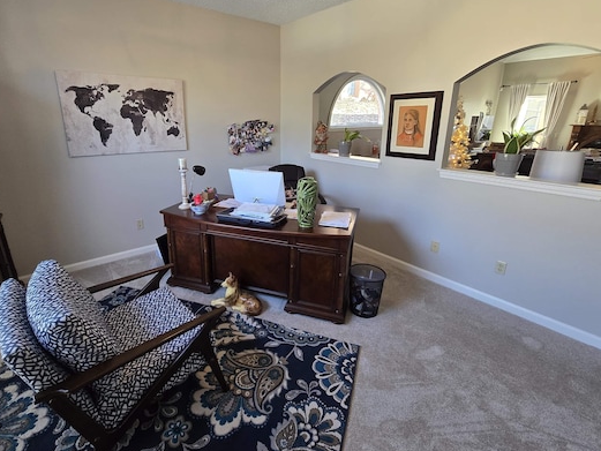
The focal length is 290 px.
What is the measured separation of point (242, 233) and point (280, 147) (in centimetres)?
224

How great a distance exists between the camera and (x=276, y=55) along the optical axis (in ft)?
12.1

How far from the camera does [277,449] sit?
4.78 ft

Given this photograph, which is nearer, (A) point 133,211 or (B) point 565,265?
(B) point 565,265

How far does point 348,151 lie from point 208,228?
6.39ft

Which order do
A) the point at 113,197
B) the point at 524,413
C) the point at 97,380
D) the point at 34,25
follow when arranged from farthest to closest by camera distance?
the point at 113,197 > the point at 34,25 > the point at 524,413 > the point at 97,380

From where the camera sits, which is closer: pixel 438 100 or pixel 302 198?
pixel 302 198

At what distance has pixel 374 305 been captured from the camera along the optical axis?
2.37 meters

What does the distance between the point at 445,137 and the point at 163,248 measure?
2867mm

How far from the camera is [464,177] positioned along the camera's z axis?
2.58 meters

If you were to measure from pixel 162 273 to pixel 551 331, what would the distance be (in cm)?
283

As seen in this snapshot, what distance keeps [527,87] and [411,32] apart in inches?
212

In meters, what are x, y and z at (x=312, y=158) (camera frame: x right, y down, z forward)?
(0.13, -0.89, 3.77)

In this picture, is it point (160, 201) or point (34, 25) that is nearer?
point (34, 25)

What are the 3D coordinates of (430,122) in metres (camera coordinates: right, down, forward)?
(1.14, -0.93, 2.65)

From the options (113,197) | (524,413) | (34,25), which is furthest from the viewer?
(113,197)

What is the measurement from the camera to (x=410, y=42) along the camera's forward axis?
2600 millimetres

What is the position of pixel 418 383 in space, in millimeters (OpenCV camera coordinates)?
(679, 919, 1866)

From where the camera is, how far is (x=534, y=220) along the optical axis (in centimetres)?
233

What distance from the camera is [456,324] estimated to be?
240 cm

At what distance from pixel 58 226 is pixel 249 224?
2031 millimetres

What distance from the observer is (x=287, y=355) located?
199cm

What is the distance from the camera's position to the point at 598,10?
71.1 inches
